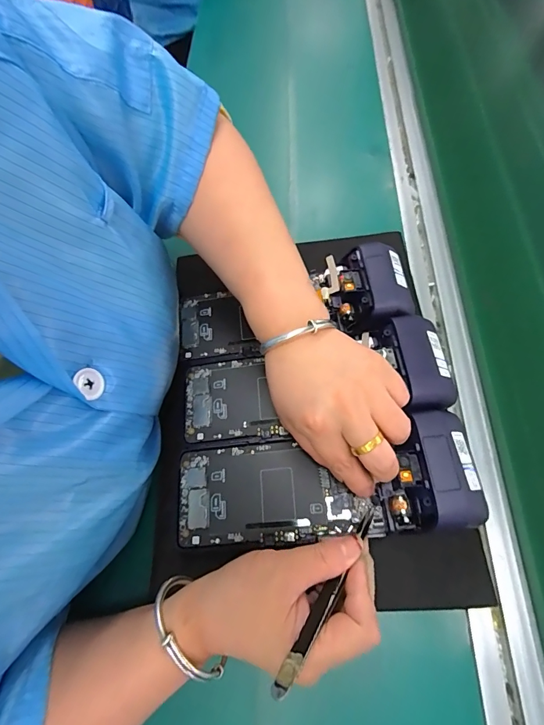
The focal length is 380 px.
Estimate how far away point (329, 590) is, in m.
0.24
